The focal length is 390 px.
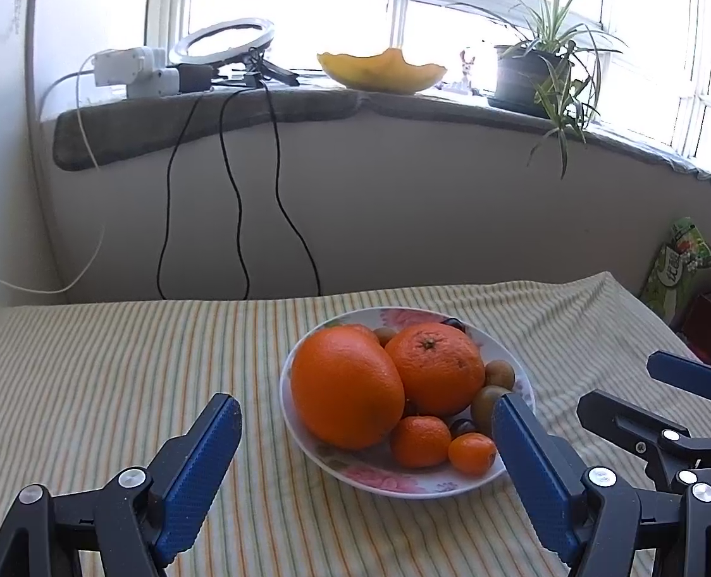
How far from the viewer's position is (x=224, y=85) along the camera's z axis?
50.7 centimetres

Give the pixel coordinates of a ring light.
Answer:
[221,40]

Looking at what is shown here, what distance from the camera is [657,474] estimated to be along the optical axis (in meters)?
0.091

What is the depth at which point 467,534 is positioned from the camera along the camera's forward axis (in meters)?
0.191

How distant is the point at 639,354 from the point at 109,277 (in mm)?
693

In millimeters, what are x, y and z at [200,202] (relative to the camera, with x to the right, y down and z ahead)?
(-199, -111, 464)

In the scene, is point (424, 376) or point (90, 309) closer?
point (424, 376)

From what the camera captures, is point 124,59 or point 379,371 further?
point 124,59

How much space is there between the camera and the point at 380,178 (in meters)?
0.515

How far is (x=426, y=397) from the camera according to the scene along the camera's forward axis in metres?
0.235

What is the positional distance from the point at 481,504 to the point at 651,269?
83.3 centimetres

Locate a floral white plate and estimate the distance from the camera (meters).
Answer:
(426, 485), 0.198 meters

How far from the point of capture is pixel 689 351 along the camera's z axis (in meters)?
0.329

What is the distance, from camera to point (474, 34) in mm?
1091

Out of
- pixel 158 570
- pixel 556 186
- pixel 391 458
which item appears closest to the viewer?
pixel 158 570

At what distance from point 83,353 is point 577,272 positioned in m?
0.803

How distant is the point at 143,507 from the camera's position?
0.210ft

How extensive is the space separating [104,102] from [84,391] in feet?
1.253

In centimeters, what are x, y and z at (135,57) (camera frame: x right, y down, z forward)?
(-28.2, -29.3, 37.0)
